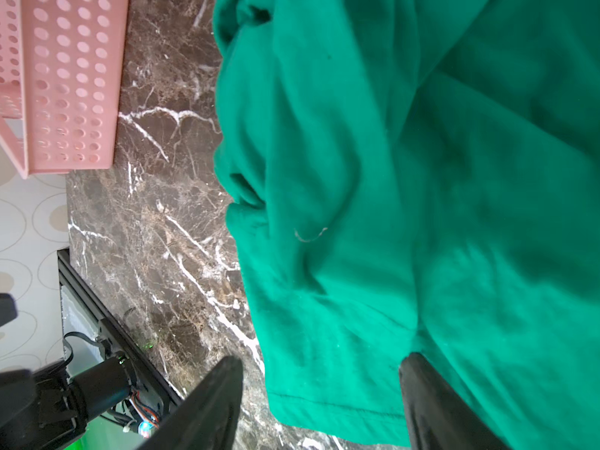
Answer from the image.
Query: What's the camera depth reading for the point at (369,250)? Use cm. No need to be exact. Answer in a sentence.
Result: The camera depth at the point at (369,250) is 11 cm.
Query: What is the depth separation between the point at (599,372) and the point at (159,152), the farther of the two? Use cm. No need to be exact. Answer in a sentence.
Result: Relative to the camera, the point at (159,152) is deeper than the point at (599,372) by 20 cm.
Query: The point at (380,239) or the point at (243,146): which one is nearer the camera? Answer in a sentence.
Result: Of the point at (380,239) and the point at (243,146), the shallower in depth is the point at (380,239).
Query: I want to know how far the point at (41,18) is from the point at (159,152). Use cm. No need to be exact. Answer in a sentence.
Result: The distance from the point at (41,18) to the point at (159,152) is 14 cm.
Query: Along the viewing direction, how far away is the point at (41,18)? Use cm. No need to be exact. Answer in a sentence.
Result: The point at (41,18) has a depth from the camera of 25 cm.
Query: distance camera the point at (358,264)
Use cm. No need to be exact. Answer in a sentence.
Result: The z-distance from the camera to the point at (358,264) is 11 cm.
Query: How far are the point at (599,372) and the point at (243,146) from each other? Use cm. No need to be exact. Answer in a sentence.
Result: A string stretched from the point at (599,372) to the point at (243,146) would measure 21 cm.
